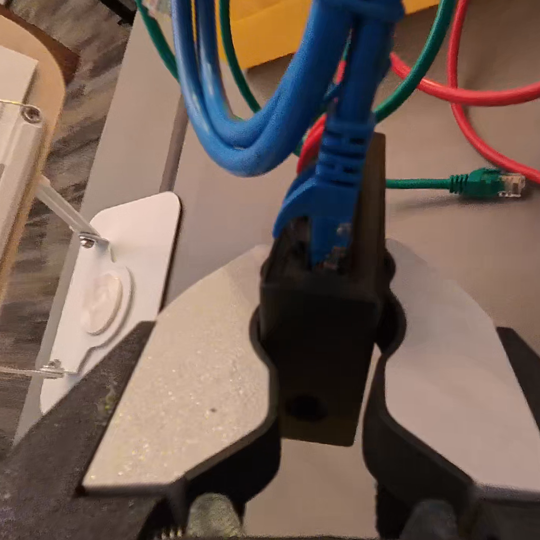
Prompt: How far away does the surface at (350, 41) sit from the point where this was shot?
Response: ~61 mm

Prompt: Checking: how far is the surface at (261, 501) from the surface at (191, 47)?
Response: ~258 mm

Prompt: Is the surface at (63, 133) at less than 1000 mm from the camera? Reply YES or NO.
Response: NO

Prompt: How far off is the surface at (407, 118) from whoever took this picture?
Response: ~288 mm

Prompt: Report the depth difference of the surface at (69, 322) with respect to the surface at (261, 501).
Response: ~212 mm

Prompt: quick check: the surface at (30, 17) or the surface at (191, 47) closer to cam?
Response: the surface at (191, 47)

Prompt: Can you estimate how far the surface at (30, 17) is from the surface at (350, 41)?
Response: ~4933 mm

